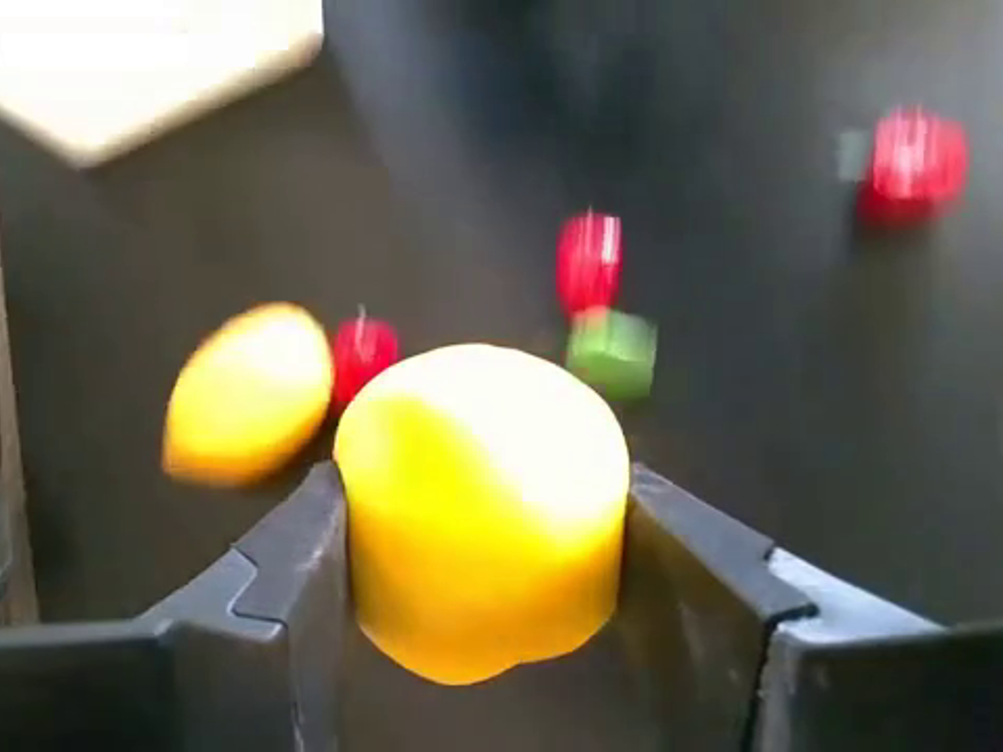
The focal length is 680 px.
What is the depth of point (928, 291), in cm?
27.2
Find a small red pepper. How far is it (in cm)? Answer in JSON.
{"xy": [592, 230], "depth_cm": 29.8}
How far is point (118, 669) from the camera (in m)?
0.035
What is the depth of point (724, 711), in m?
0.068
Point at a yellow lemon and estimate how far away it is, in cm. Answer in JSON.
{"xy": [479, 441], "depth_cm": 8.7}
